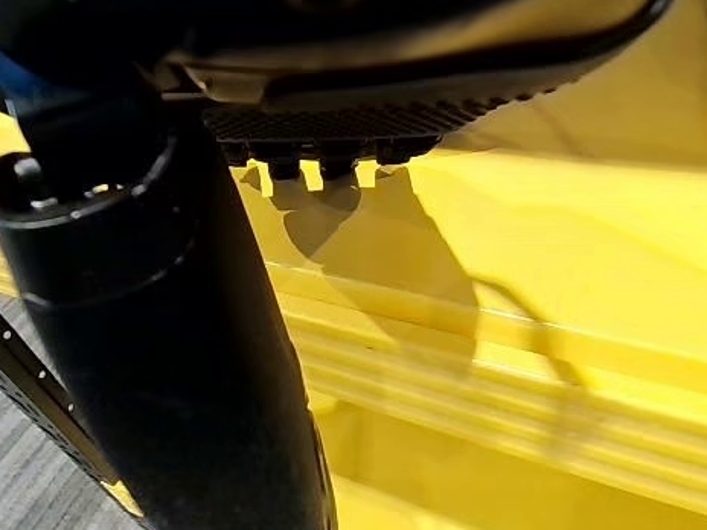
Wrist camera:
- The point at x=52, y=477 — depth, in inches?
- 27.4 inches.
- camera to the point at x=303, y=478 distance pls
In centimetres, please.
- 9.6 centimetres.
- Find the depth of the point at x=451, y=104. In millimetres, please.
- 67 millimetres.
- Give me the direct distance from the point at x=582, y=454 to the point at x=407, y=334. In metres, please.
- 0.059 metres.
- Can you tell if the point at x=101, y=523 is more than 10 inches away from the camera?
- Yes.
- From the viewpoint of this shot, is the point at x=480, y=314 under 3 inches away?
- No.
